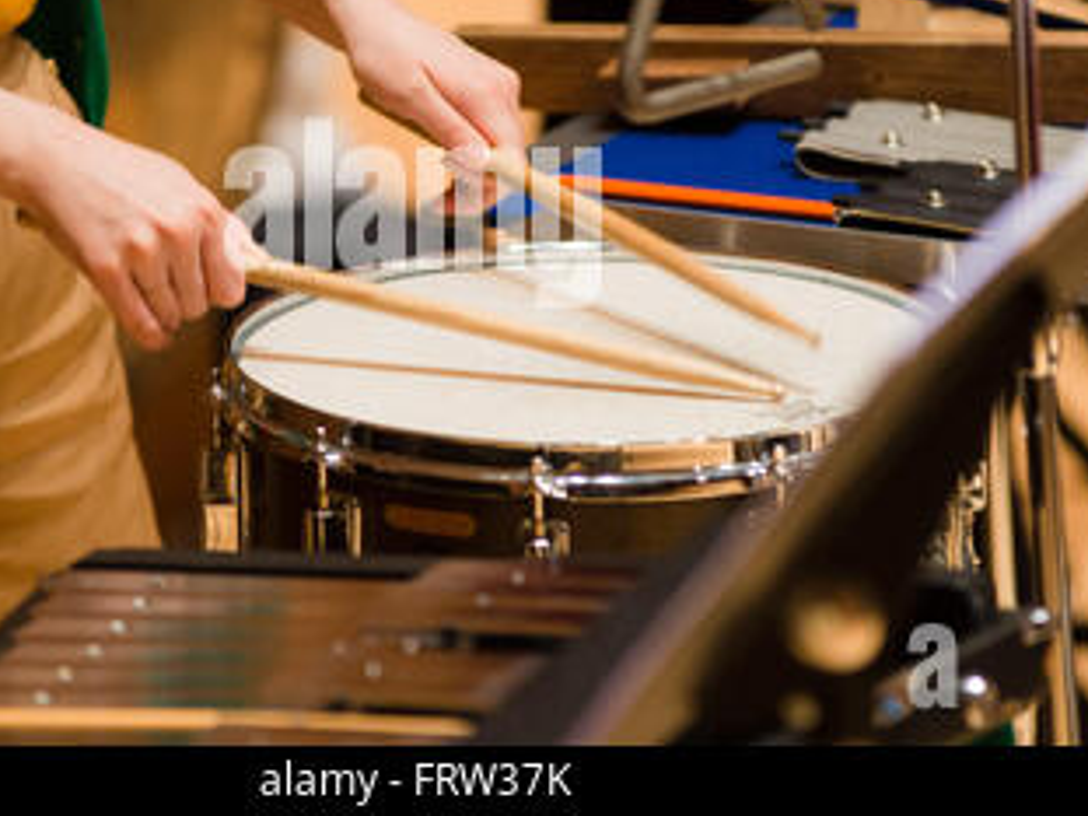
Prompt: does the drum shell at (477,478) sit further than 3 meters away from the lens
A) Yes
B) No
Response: B

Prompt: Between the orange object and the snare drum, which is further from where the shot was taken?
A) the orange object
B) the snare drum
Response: A

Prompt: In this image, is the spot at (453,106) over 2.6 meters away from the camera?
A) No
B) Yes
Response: A

